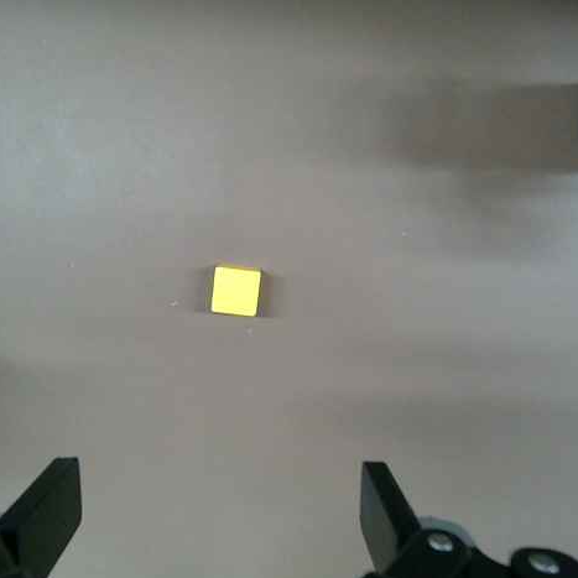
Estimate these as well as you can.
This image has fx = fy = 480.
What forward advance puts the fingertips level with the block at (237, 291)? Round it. Close to 37 centimeters.
